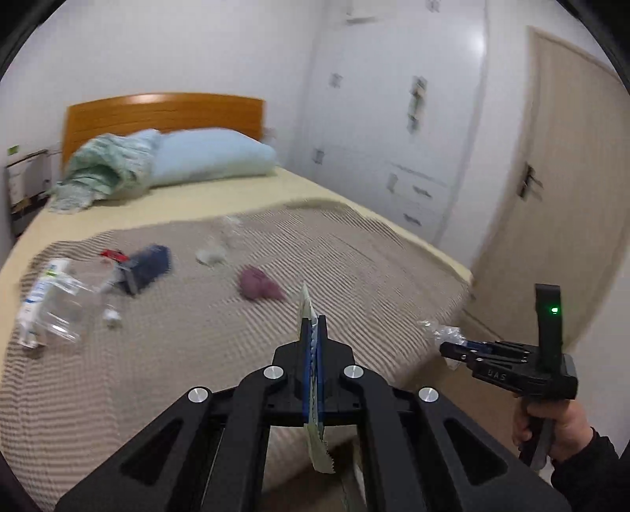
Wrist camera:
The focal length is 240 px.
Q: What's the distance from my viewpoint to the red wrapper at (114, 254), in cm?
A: It's 47.2 cm away.
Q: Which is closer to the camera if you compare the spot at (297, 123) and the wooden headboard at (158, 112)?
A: the wooden headboard at (158, 112)
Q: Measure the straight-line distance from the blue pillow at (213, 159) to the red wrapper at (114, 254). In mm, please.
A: Estimated: 913 mm.
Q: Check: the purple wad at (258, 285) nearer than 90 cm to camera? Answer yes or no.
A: yes
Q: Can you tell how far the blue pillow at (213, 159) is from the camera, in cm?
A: Estimated at 118.7 cm.
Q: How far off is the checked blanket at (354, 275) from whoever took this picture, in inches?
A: 26.6 in.
